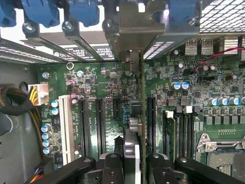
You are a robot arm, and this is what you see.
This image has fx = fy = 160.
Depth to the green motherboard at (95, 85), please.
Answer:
Around 18.8 centimetres.
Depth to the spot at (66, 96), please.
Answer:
Around 17.9 centimetres.
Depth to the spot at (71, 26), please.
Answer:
Around 7.7 centimetres.
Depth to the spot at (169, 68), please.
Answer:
Around 18.7 centimetres.
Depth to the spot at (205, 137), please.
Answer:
Around 19.1 centimetres.
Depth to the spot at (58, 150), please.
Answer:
Around 19.3 centimetres.
